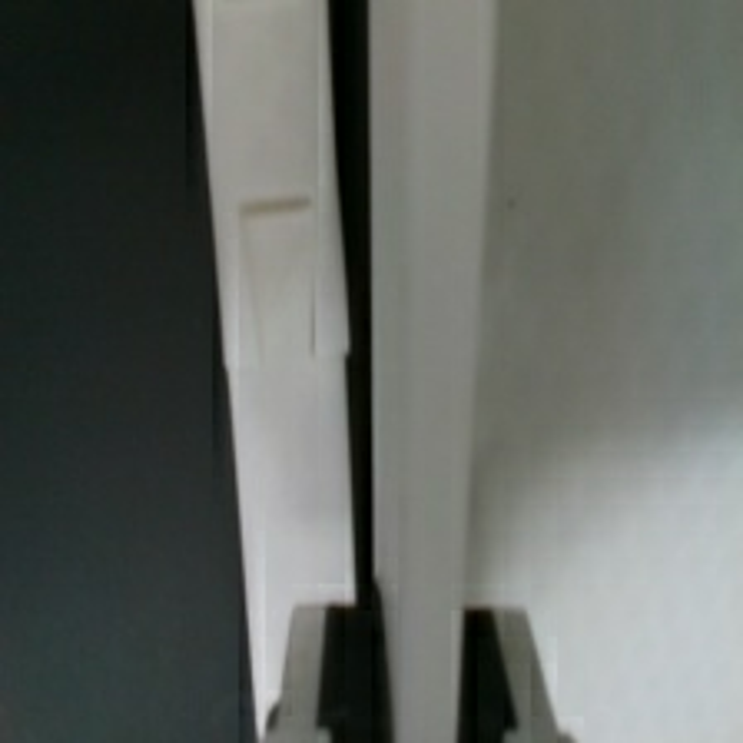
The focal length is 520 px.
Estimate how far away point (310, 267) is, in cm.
9.1
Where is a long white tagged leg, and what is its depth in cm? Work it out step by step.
Pixel: (263, 64)
Opposite edges: (229, 368), (342, 360)
Span in the image = √((342 - 229)² + (368 - 360)²) = 113 px
True span ≈ 2.0 cm
Depth = focal length × true span / span in the image = 520 × 2.0 / 113 = 9.2 cm
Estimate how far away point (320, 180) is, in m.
0.089
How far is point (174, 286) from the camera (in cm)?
11.6
